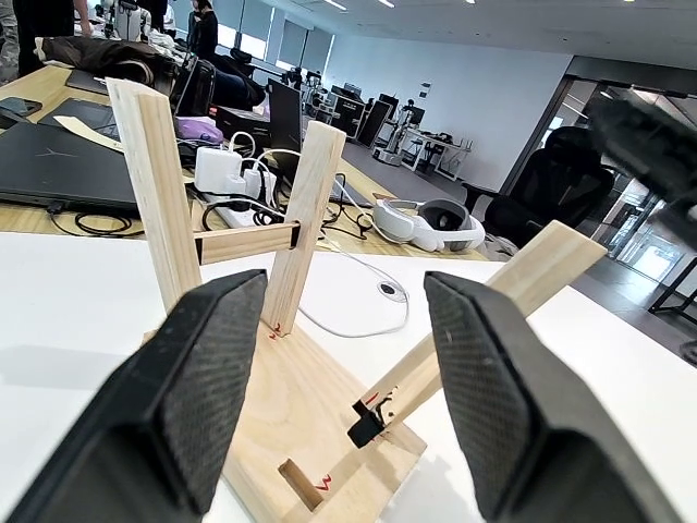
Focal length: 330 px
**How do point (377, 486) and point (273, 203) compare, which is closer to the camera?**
point (377, 486)

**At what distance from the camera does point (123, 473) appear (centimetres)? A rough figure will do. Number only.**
5

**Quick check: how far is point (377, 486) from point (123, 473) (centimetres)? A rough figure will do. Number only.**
25

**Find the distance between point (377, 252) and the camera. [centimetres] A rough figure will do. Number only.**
75

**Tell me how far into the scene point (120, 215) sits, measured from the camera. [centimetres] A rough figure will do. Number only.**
52

